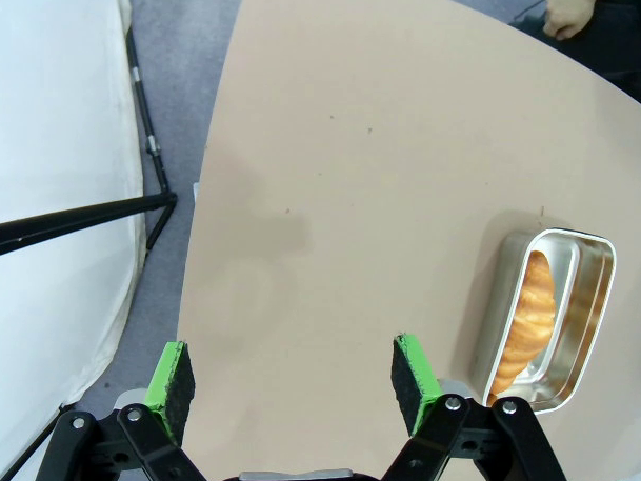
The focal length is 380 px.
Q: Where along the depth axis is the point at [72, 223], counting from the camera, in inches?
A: The point at [72, 223] sits about 20.2 inches away.
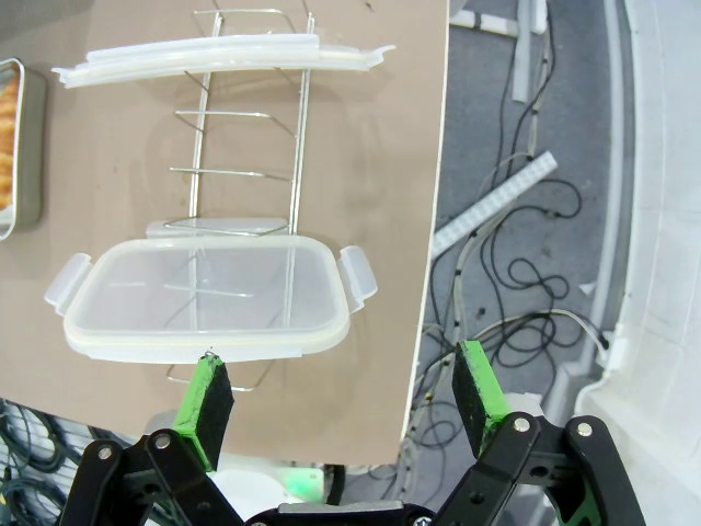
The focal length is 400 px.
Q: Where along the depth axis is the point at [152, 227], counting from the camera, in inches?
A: The point at [152, 227] sits about 13.2 inches away.
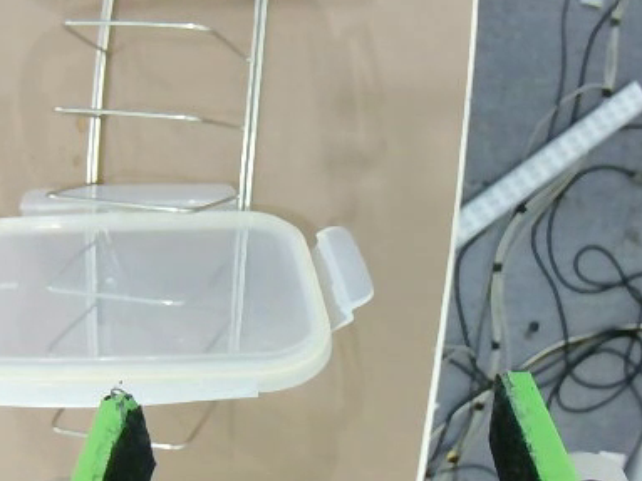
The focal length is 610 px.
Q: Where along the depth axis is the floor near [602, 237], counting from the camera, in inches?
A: The floor near [602, 237] sits about 50.0 inches away.
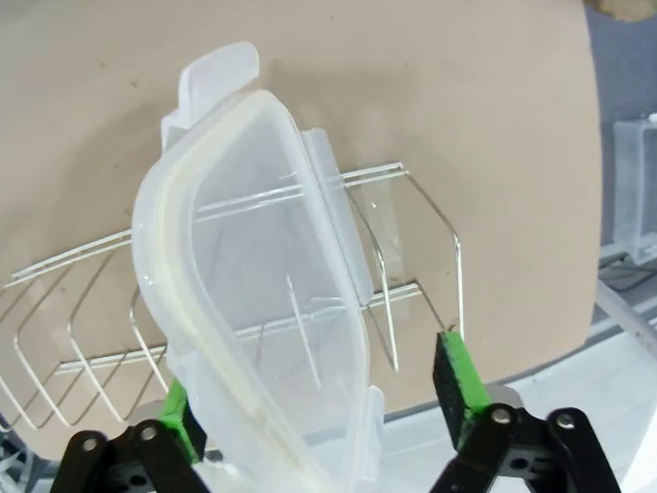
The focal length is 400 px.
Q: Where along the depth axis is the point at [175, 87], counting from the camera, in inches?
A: The point at [175, 87] sits about 8.5 inches away.
